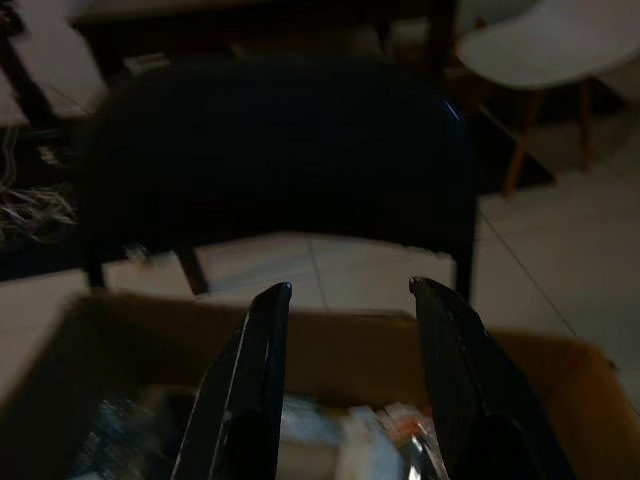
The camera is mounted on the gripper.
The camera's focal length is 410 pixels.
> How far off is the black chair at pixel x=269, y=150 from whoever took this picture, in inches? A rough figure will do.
Roughly 16 inches from the viewpoint.
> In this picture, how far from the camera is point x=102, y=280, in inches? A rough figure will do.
The depth is 18 inches.
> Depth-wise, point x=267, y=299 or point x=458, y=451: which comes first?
Point x=458, y=451, by the look of it.
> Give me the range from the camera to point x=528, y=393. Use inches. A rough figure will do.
About 3 inches from the camera.
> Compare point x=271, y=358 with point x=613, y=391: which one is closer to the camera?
Should be point x=271, y=358.
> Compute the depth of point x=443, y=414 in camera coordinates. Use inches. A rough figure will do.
Approximately 3 inches.
